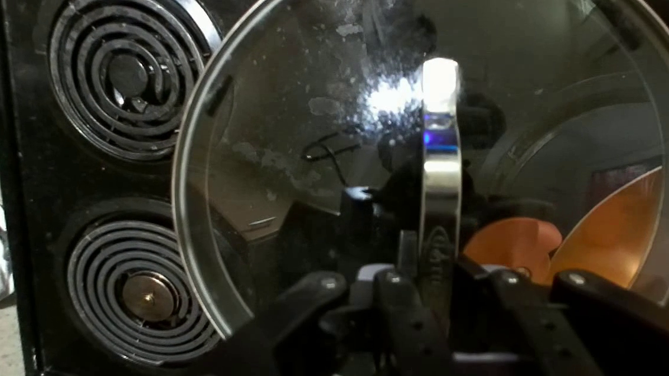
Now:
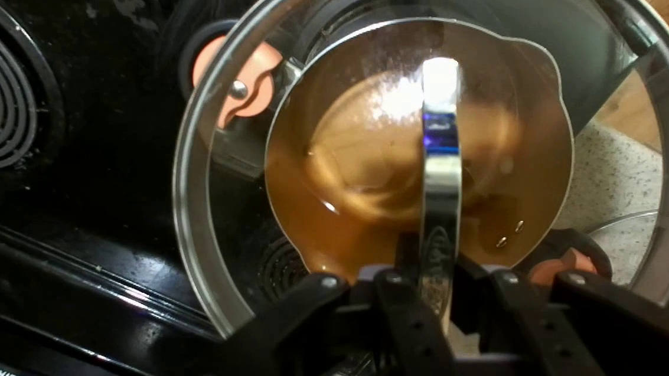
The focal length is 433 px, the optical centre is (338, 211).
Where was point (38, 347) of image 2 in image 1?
out of view
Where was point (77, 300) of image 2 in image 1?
out of view
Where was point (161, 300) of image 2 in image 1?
out of view
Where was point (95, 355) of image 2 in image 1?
out of view
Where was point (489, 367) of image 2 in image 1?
on the gripper
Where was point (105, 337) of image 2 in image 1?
out of view
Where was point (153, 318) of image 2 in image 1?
out of view
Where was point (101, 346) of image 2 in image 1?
out of view
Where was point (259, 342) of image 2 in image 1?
on the gripper
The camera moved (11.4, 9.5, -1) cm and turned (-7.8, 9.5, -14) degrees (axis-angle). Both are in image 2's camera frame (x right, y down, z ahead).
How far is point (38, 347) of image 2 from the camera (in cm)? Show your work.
In image 1: out of view, so can't triangulate
Depth by eye: about 48.6 cm
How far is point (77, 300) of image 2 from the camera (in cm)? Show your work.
In image 1: out of view, so can't triangulate
Depth by eye: about 55.9 cm
